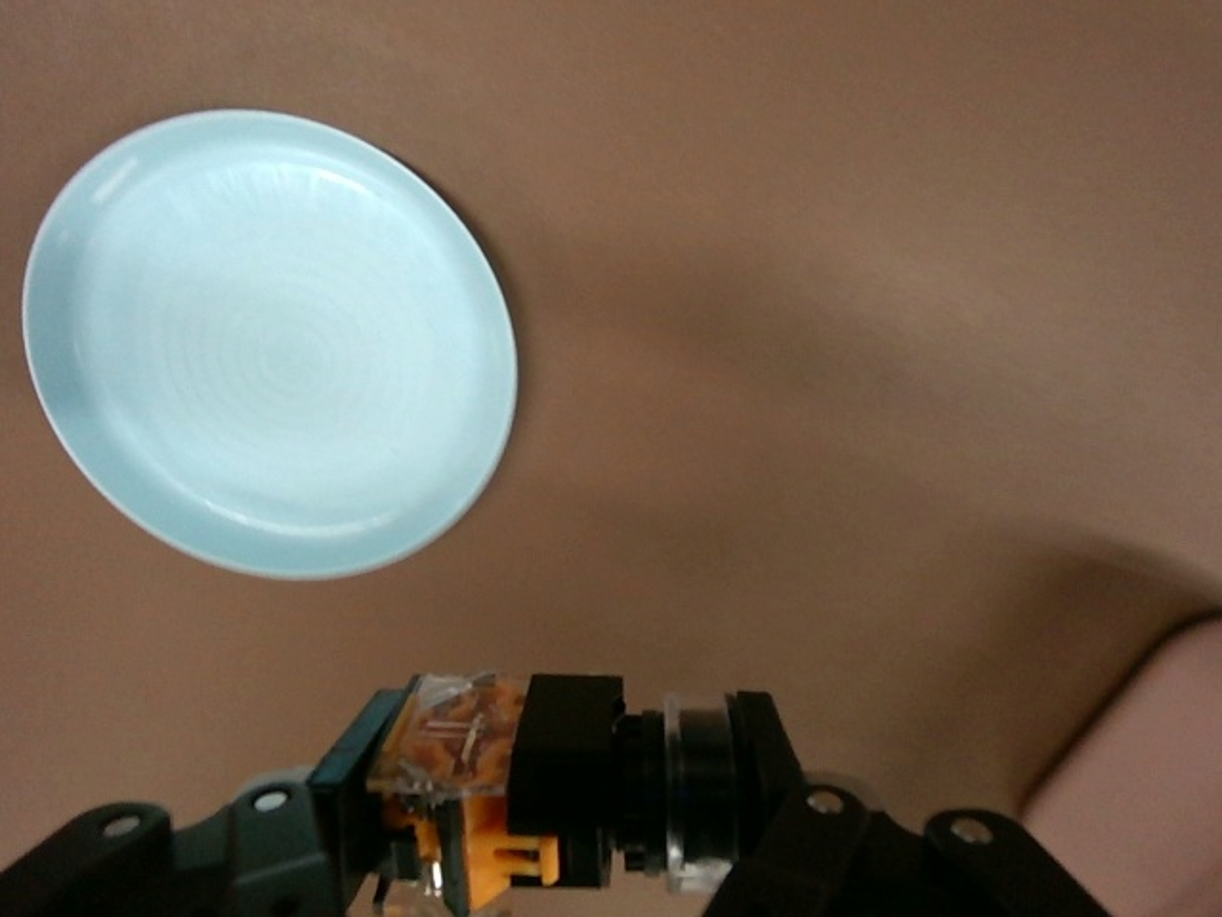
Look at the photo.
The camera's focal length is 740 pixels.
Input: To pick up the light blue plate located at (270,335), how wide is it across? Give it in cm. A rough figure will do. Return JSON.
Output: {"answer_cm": 18}
